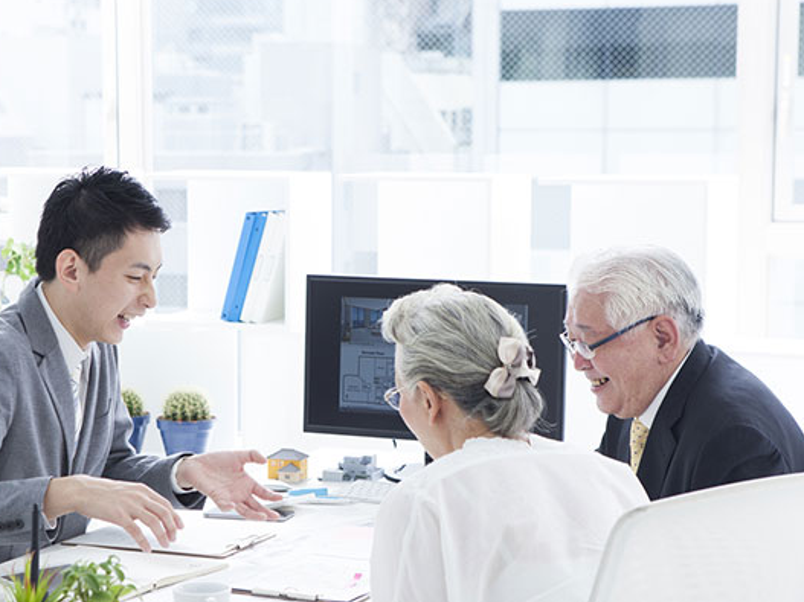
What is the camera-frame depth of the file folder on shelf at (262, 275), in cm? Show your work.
Edges: (283, 212), (255, 323)
Real span parallel to the image plane ~ 32.9 cm
Span in pixels = sqrt((283 - 255)**2 + (323 - 212)**2) = 114 px
Focal length ~ 1360 px
Distance = focal length * real span / span in pixels = 1360 * 32.9 / 114 = 392.5 cm
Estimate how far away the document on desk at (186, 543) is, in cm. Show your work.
Edges: (71, 539), (271, 538)
Real span parallel to the image plane ~ 35.3 cm
Span in pixels = sqrt((271 - 71)**2 + (539 - 538)**2) = 200 px
Distance = focal length * real span / span in pixels = 1360 * 35.3 / 200 = 240.0 cm
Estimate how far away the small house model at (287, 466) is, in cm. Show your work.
Edges: (266, 465), (308, 465)
Real span parallel to the image plane ~ 9.2 cm
Span in pixels = 308 - 266 = 42 px
Distance = focal length * real span / span in pixels = 1360 * 9.2 / 42 = 297.9 cm
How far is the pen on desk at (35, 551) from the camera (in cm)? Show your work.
Edges: (36, 505), (34, 588)
Real span parallel to the image plane ~ 10.5 cm
Span in pixels = sqrt((36 - 34)**2 + (588 - 505)**2) = 83 px
Distance = focal length * real span / span in pixels = 1360 * 10.5 / 83 = 172.0 cm
